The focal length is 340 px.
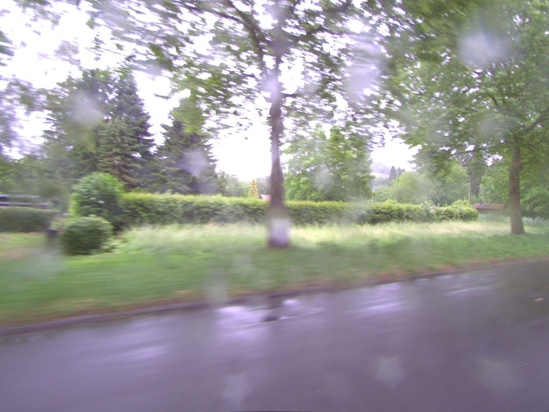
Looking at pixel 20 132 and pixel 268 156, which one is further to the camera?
pixel 20 132

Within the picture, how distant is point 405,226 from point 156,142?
31.0 m

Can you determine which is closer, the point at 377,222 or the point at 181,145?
the point at 377,222

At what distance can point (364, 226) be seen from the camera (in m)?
25.6

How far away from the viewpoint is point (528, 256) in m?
10.7

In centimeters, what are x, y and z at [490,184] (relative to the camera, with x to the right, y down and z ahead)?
(4198, -393, 6598)

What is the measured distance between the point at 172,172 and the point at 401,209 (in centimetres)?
3025

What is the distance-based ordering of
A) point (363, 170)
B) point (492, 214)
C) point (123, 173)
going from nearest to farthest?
point (363, 170) → point (123, 173) → point (492, 214)

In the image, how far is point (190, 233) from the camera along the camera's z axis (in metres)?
18.8

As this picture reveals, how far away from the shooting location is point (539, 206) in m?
49.9

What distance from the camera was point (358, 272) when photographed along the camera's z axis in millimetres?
7009

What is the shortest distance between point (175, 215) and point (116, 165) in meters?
19.6

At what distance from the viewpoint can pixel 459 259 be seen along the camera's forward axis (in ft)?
29.2

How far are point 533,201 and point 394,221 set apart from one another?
40.6 meters

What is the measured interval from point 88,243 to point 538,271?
16513mm

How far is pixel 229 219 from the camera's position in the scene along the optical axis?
2459 cm

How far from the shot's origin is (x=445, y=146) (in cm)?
1927

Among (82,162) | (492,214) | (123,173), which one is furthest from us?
(492,214)

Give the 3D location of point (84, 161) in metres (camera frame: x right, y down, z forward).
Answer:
(-22.48, -5.02, 40.00)

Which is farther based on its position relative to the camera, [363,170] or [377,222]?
[363,170]

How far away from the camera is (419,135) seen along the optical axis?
15.8 metres

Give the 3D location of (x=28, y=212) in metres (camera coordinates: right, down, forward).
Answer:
(-16.67, 0.42, 22.80)

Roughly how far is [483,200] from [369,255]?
70.5 meters
